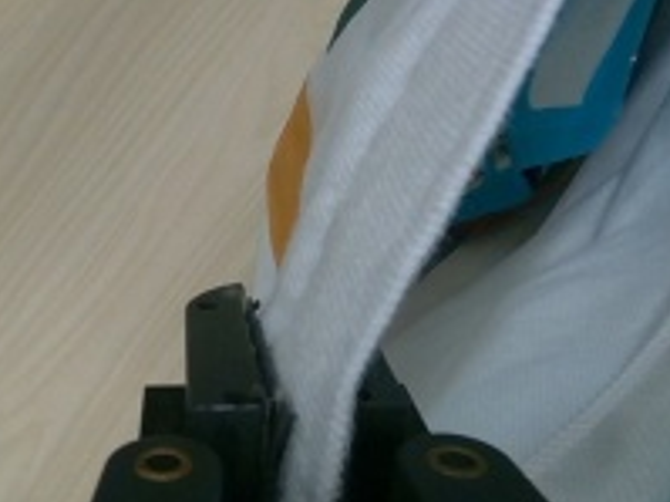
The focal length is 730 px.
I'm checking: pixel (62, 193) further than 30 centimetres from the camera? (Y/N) Y.
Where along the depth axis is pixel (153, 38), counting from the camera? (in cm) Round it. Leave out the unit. 42
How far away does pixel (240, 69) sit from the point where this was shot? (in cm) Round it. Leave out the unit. 42
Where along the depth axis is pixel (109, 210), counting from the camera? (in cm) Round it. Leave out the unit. 40
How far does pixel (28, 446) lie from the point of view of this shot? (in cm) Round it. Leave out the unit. 36
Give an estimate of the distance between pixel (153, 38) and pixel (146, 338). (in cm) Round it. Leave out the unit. 18
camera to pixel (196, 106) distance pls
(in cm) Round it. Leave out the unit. 42
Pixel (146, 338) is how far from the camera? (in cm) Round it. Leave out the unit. 38
